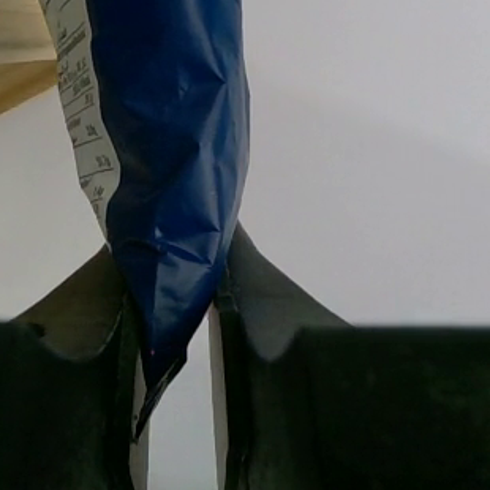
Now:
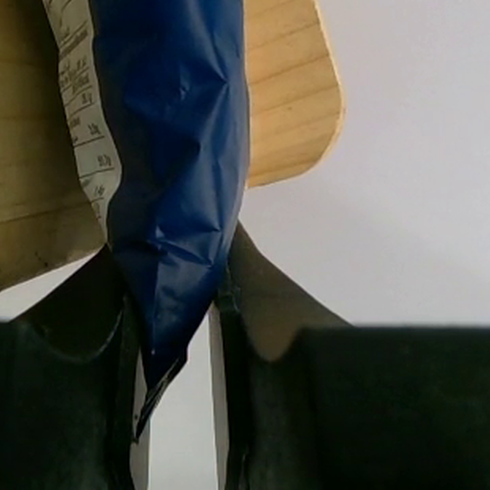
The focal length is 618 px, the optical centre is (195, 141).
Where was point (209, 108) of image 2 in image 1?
moved
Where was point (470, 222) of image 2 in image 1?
[344, 67]
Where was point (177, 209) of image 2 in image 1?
moved
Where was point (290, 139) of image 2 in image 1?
out of view
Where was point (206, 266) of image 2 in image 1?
on the gripper
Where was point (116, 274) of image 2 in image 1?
on the gripper
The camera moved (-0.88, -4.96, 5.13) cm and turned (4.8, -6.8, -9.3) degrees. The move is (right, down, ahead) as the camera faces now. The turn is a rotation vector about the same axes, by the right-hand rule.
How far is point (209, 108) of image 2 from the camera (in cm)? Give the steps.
Same point in image 1: it moved, so can't triangulate
Estimated depth ~ 9.9 cm
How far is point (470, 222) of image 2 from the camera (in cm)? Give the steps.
Same point in image 1: (344, 67)
Lens distortion: small
Without the rotation = (344, 67) rotated by (-4.8, 6.8, 9.3) degrees = (429, 149)
Disparity in y = 149 - 222 = -73 px
Pixels from centre = 149 - 141 = 8 px
Depth = (focal length * move down - pixels from centre * move ahead) / disparity = (618 * (-4.96) - 8 * 5.13) / (-73) = (-3065.28 - 41.04) / (-73) = -3106.32 / (-73) = 42.6 cm
